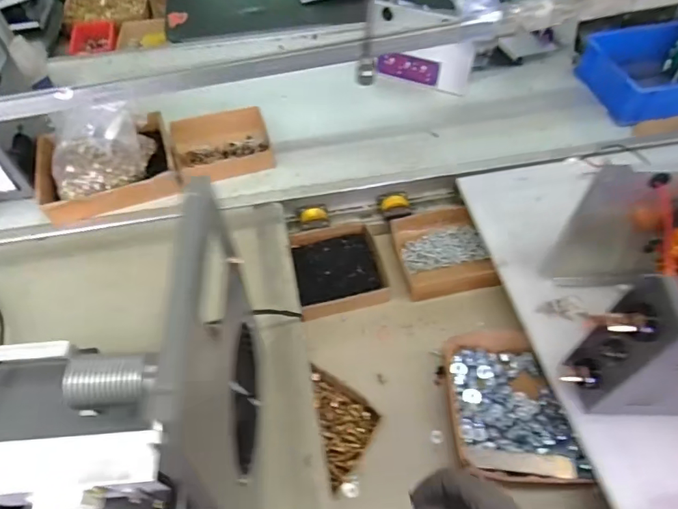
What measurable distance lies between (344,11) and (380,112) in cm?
39.1

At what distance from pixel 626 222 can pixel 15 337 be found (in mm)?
924

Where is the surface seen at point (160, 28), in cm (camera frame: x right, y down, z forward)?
(-47.9, -60.5, 127.6)

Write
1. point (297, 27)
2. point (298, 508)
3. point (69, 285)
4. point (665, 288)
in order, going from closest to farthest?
point (665, 288) → point (298, 508) → point (69, 285) → point (297, 27)

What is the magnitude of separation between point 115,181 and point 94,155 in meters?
0.087

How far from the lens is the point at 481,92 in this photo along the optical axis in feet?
3.411

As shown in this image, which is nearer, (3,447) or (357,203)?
(3,447)

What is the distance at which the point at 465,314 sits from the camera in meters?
0.827

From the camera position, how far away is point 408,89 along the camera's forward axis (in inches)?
39.98

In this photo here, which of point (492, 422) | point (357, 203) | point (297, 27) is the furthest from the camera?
point (297, 27)

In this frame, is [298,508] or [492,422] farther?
[492,422]

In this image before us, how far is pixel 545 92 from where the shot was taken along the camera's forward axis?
40.56 inches

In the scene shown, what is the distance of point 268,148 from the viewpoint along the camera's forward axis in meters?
0.916

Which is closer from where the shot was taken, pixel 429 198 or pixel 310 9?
pixel 429 198

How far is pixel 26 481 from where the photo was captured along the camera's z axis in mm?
498

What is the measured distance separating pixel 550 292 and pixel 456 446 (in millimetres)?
281

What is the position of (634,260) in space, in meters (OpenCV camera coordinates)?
(0.449, 0.009, 0.722)

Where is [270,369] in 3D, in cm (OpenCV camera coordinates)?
(-9.5, 15.8, 65.5)

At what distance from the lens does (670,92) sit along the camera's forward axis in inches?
35.03

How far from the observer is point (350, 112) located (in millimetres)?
1029

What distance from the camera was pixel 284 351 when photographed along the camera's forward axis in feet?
2.207

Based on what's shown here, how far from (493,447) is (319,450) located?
248 millimetres

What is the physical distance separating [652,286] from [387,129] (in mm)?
631
